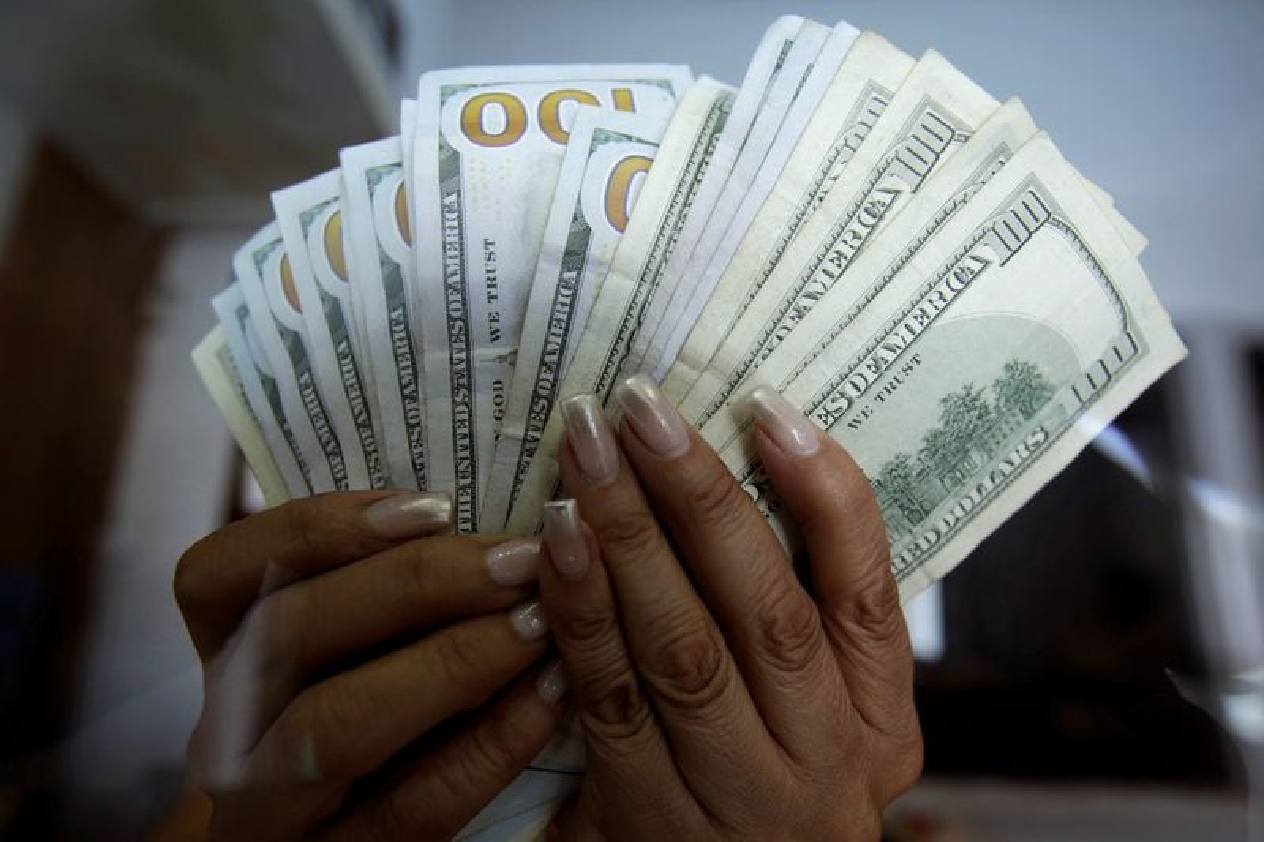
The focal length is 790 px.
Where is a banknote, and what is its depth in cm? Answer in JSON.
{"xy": [977, 364], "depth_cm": 19.7}
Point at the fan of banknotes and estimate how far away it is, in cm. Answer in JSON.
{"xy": [692, 293], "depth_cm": 18.5}
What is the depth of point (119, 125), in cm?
22.9
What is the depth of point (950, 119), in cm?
19.8
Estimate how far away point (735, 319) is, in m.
0.186
